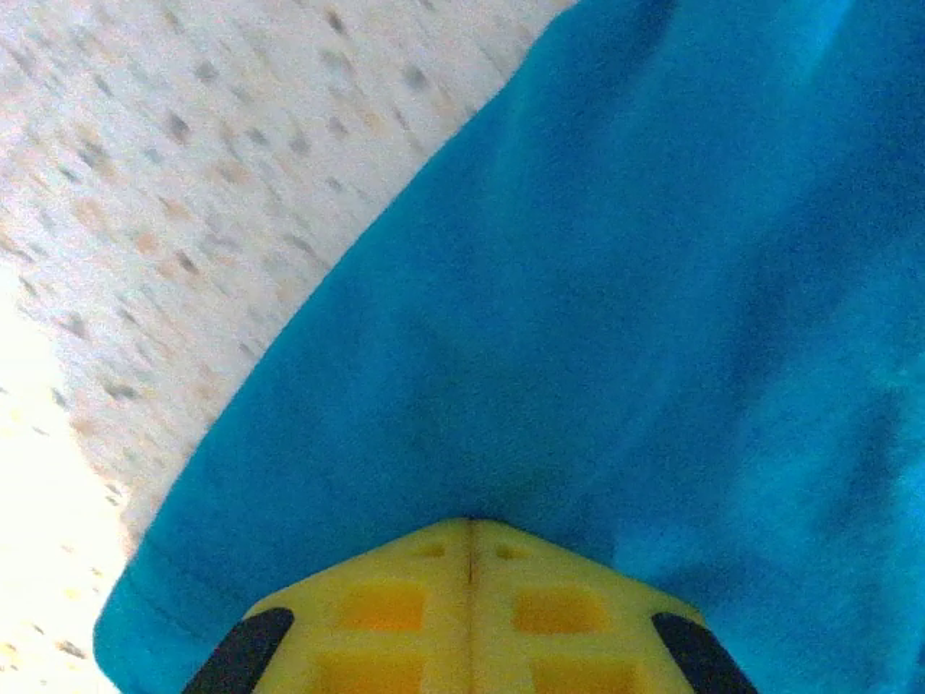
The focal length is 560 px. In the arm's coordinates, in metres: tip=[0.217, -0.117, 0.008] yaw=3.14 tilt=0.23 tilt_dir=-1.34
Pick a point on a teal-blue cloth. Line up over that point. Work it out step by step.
Teal-blue cloth: at (625, 336)
Spot straight below the gripper: (470, 553)
Gap right in the picture: about 0.022 m
Gap up in the picture: about 0.038 m
Picture right, in the arm's axes = (cos(yaw), sin(yaw)) = (cos(3.14), sin(3.14)) = (-1.000, 0.002)
Picture up, in the arm's axes = (-sin(yaw), cos(yaw)) = (-0.002, -1.000)
Move = gap right * picture right + gap up * picture up = 0.022 * (-1.000, 0.002) + 0.038 * (-0.002, -1.000) = (-0.022, -0.038) m
Goal = tip + move = (0.217, -0.117) + (-0.022, -0.038) = (0.195, -0.155) m
Distance to move = sqrt((-0.022)^2 + (-0.038)^2) = 0.044 m
Lined up before the move (within 0.02 m)? 0.044 >= 0.02, so no
